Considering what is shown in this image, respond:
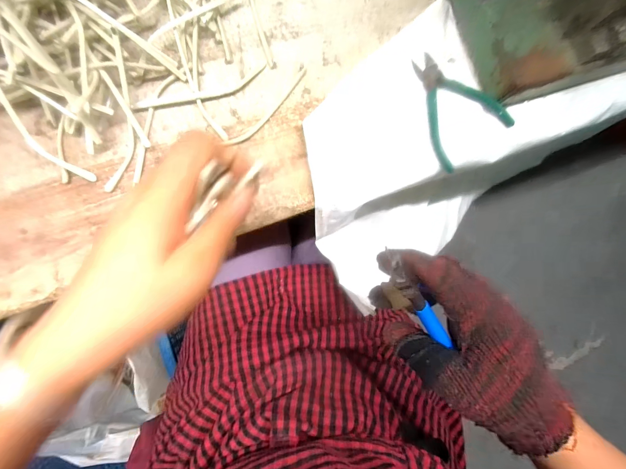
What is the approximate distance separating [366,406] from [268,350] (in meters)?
0.125

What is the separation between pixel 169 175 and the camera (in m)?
0.145

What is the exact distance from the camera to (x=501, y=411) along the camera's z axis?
0.187 m

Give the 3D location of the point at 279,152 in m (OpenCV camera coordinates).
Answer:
(-0.034, -0.084, 0.301)

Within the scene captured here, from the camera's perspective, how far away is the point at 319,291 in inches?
16.91

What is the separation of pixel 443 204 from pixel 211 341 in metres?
0.442

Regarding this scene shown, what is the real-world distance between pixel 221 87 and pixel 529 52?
317 millimetres

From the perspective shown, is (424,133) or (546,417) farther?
(424,133)

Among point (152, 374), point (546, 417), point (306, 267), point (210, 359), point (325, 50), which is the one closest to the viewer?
point (546, 417)

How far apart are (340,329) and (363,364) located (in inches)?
2.18

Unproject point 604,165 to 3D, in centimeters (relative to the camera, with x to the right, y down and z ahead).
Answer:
(140.4, -33.4, 141.6)

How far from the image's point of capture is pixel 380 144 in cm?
31.8

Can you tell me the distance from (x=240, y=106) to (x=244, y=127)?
2.3 cm

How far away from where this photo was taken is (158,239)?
0.139 m

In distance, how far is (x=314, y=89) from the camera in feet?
1.026

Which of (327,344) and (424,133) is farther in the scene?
(327,344)

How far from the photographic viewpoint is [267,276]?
1.327ft

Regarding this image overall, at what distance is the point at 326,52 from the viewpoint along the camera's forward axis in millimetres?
320

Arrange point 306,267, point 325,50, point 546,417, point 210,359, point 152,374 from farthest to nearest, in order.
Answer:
point 152,374, point 306,267, point 210,359, point 325,50, point 546,417

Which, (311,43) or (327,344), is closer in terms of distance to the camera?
(311,43)

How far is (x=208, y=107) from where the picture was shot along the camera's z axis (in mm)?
294

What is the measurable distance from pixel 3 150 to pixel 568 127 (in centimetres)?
60.7

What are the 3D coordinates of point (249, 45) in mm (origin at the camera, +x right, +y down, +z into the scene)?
(-66, -197, 307)
